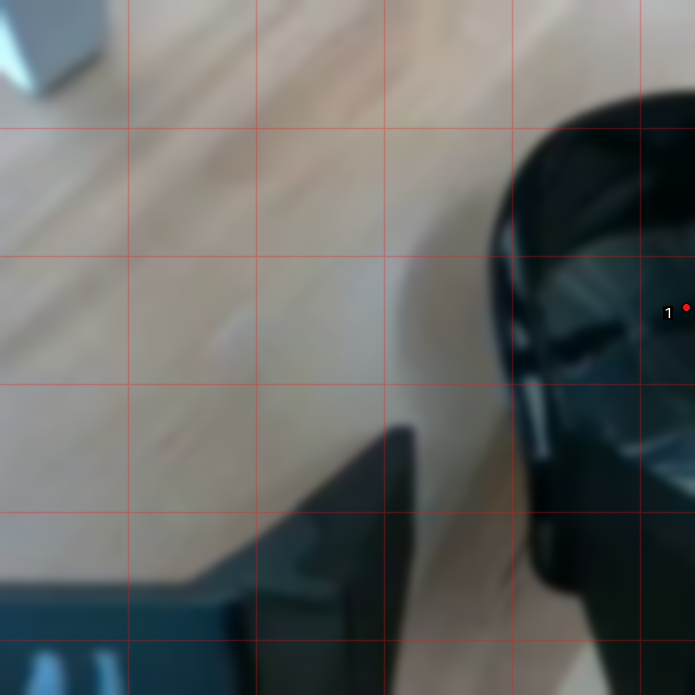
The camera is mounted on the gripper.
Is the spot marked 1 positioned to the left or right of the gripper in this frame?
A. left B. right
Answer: B
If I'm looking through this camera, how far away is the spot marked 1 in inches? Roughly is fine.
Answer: 5 inches
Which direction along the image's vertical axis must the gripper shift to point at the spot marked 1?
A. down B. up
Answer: B
